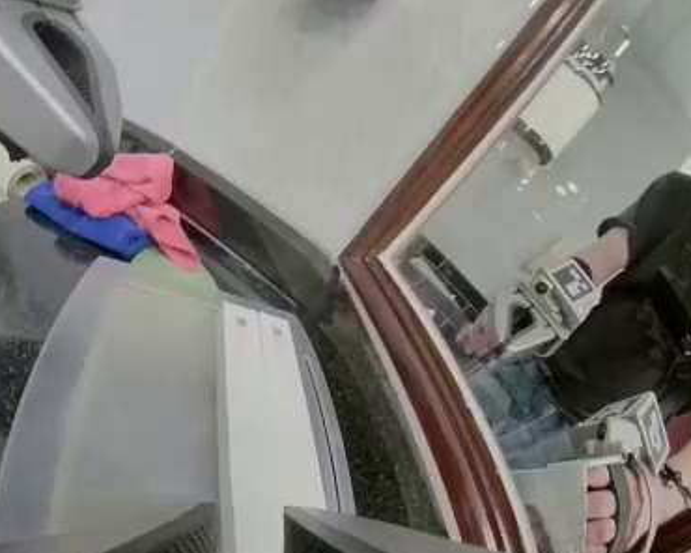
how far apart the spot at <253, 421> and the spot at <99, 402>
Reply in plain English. From the spot at <253, 421> to the spot at <99, 402> it is 8.8 centimetres.
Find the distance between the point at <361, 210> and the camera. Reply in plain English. The range from the camera to the point at <361, 210> is 26.9 centimetres.
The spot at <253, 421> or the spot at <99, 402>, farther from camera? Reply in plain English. Of the two, the spot at <253, 421> and the spot at <99, 402>, the farther is the spot at <253, 421>.
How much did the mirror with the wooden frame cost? The photo doesn't show what the mirror cost, so I can't tell.
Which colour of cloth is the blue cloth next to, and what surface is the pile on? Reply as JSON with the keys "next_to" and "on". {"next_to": "pink cloth", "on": "dark counter"}
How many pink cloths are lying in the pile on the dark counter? There is one pink cloth in the pile.
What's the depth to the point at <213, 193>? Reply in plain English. The camera depth at the point at <213, 193> is 28.6 centimetres.
